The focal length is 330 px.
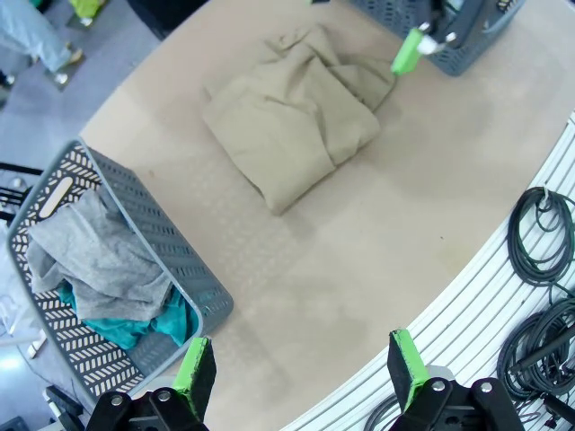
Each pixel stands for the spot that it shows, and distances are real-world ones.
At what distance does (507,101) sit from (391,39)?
0.199 meters

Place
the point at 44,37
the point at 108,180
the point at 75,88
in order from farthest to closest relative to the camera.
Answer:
the point at 75,88
the point at 44,37
the point at 108,180

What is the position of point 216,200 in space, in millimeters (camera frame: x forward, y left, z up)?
(440, 95, 24)

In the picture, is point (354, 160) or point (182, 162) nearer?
point (354, 160)

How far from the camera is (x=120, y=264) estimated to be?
0.359 meters

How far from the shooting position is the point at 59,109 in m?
1.622

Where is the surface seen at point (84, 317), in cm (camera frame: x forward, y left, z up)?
(33.9, 25.1, -12.4)

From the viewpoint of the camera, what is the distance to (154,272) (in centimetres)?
37.6

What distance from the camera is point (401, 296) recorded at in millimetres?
388

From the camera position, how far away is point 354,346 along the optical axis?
1.284 feet

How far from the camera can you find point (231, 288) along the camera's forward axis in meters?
0.424

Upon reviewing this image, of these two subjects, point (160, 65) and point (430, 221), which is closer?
point (430, 221)

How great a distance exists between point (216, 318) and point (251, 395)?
0.147 m

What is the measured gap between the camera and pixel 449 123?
0.398 meters

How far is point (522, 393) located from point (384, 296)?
0.406m

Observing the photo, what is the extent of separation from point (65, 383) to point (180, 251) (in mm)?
1854

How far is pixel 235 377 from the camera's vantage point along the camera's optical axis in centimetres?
41.1

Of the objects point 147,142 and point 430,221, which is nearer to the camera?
point 430,221

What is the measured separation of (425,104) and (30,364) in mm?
2445

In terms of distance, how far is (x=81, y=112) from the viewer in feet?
5.177

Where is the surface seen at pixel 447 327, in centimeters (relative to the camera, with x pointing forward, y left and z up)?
(49.8, -28.1, -19.0)

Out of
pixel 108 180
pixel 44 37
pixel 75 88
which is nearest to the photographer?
pixel 108 180

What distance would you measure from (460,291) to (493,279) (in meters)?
0.071
